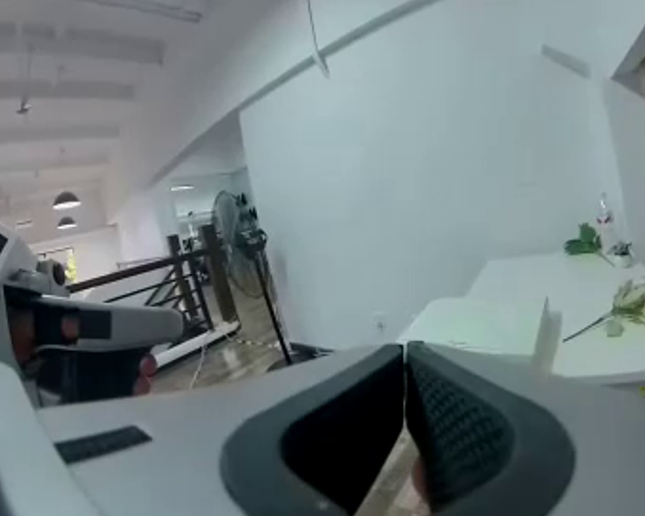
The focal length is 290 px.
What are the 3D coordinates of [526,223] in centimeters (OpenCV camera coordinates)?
(92.7, -13.3, 110.4)

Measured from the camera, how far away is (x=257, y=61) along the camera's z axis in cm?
205.4

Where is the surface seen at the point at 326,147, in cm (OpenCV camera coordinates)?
(0.5, -72.1, 183.1)

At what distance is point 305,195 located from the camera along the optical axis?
2082 millimetres

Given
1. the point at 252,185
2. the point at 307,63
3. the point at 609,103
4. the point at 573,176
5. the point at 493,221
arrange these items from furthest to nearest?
1. the point at 252,185
2. the point at 307,63
3. the point at 493,221
4. the point at 573,176
5. the point at 609,103

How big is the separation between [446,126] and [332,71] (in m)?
0.893

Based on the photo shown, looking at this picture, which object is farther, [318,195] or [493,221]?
[318,195]

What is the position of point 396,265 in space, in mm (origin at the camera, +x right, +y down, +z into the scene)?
(436, 52, 1690)

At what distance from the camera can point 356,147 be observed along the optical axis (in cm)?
166.1

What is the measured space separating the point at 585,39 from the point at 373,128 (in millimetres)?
1172

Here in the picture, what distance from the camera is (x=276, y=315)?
9.089ft

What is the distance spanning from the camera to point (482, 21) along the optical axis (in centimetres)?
95.3

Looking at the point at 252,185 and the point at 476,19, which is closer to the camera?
the point at 476,19

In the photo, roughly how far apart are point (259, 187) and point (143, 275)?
2.022 m

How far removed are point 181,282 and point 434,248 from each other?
3.003 m

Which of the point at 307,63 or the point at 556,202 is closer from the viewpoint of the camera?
the point at 556,202

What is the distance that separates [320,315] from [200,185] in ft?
9.657

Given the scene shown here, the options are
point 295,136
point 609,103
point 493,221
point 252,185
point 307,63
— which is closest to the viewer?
point 609,103

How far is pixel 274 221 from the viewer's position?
2.413 metres

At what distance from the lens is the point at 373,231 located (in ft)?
5.706

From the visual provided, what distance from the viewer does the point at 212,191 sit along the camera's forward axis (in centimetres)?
403.0

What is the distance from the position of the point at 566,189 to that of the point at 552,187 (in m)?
0.061

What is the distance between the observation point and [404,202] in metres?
1.536
